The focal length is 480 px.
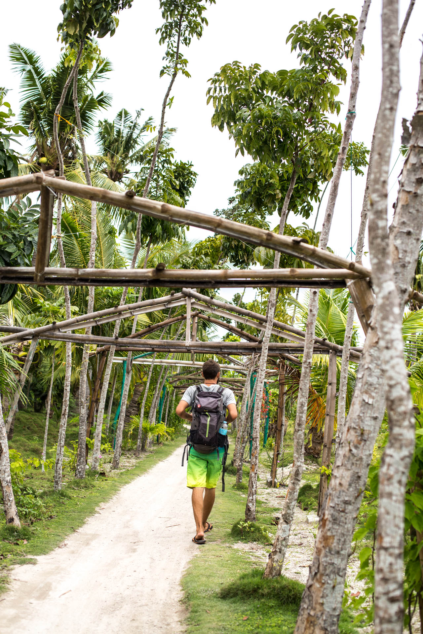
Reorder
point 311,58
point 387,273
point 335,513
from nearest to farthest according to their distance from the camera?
point 387,273 → point 335,513 → point 311,58

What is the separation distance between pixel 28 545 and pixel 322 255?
163 inches

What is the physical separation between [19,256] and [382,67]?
3960mm

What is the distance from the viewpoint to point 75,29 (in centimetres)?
662

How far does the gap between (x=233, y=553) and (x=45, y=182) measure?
4120 mm

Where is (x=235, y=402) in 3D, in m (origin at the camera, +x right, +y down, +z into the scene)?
(0.26, 0.92, 5.24)

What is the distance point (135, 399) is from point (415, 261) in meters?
18.0

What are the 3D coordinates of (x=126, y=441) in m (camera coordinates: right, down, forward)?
(-3.12, 4.57, 17.67)

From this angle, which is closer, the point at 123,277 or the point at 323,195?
the point at 123,277

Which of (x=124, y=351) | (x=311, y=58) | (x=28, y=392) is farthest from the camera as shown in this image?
(x=28, y=392)

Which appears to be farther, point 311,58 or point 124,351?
point 124,351

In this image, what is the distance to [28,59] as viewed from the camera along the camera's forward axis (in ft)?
38.1

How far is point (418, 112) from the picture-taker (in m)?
2.56

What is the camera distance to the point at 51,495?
289 inches

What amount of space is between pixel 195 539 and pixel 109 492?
10.9 feet

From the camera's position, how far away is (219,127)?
7.02 m

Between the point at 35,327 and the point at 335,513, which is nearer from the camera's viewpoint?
the point at 335,513

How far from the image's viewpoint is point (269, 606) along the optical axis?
353 centimetres

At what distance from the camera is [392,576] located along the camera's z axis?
1706 mm

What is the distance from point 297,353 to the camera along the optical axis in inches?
324

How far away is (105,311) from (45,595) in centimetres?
418

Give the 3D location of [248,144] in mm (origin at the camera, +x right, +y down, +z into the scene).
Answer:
(476, -2252, 6293)

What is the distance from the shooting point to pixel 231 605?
3.59m
